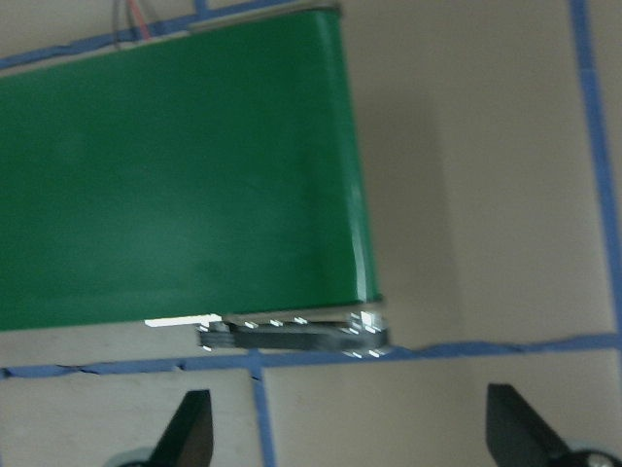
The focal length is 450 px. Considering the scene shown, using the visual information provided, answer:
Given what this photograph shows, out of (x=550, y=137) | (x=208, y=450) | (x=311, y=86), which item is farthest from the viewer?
(x=550, y=137)

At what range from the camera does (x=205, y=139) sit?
24.2 cm

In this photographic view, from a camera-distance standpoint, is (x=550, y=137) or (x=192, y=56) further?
(x=550, y=137)

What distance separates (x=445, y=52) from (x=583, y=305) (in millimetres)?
181

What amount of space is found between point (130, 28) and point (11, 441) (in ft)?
1.123

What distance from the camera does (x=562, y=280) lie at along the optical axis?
28.1 cm

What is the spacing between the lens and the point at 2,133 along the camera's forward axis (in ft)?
0.870

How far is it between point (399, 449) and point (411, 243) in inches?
5.55

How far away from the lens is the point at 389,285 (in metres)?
0.300

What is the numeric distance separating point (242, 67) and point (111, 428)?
0.290 metres

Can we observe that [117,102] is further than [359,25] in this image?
No

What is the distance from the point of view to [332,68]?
0.225 meters

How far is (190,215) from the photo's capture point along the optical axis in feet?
0.810

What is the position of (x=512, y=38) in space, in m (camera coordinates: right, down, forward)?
(0.122, -0.120, 0.276)

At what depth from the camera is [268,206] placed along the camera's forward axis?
237mm

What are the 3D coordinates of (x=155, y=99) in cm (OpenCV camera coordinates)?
(-8.7, -7.3, 24.5)

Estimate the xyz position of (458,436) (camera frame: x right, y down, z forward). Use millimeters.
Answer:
(95, 135, 299)

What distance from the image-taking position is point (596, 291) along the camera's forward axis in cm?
27.8

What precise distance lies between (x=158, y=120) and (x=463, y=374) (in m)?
0.245

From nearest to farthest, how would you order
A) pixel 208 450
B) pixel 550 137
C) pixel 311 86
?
1. pixel 208 450
2. pixel 311 86
3. pixel 550 137

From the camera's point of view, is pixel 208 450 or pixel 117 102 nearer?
pixel 208 450

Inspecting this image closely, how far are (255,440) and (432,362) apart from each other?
0.141 metres

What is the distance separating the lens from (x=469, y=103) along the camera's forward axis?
0.929 ft
